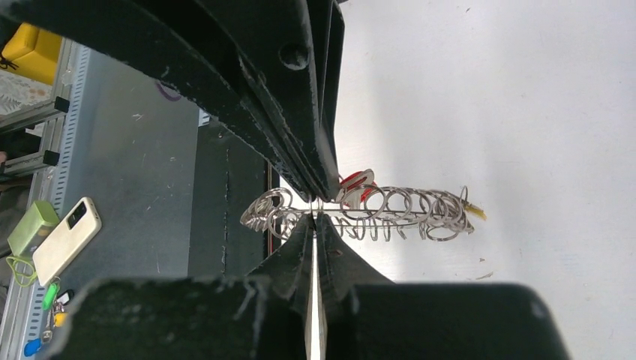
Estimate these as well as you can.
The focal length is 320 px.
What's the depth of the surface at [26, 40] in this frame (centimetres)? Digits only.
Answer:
175
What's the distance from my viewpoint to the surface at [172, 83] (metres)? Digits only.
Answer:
0.09
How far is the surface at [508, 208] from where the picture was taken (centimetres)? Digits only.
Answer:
33
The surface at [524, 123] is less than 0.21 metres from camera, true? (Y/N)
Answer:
N.
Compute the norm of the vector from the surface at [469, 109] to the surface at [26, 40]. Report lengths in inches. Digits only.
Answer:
92
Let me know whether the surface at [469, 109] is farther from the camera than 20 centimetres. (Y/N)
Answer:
Y.
